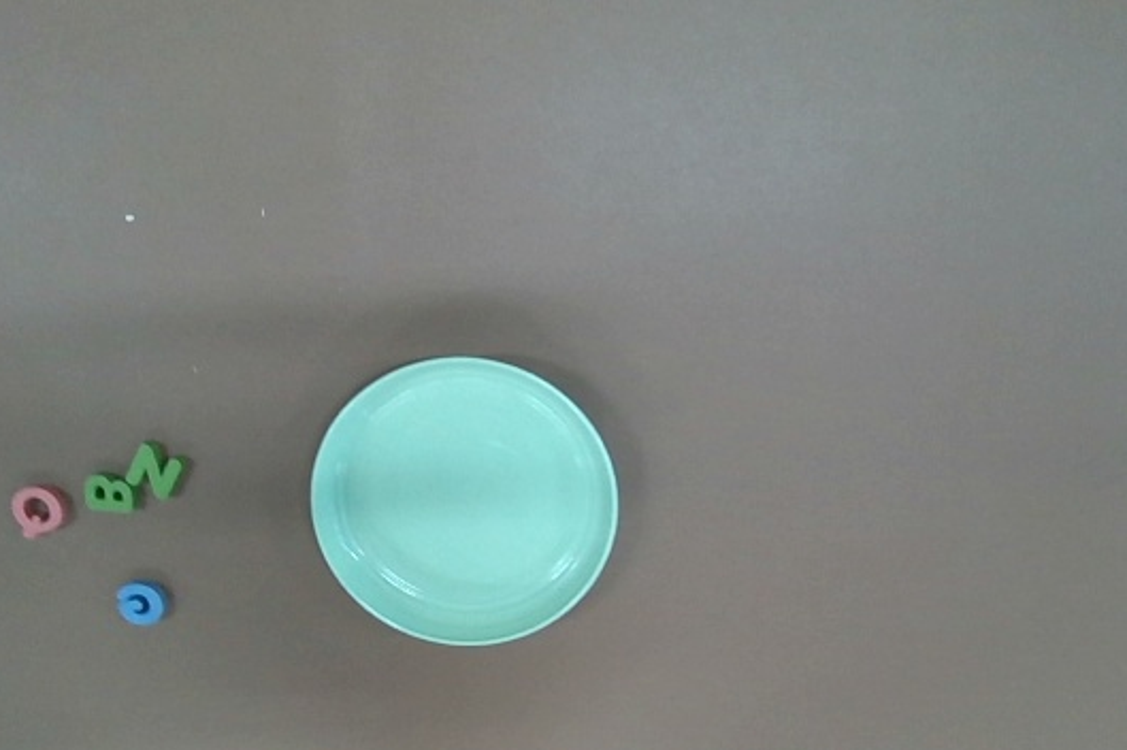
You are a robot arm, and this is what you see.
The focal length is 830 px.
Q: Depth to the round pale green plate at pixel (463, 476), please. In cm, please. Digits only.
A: 55.2
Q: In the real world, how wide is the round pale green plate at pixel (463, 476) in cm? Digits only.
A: 19.7
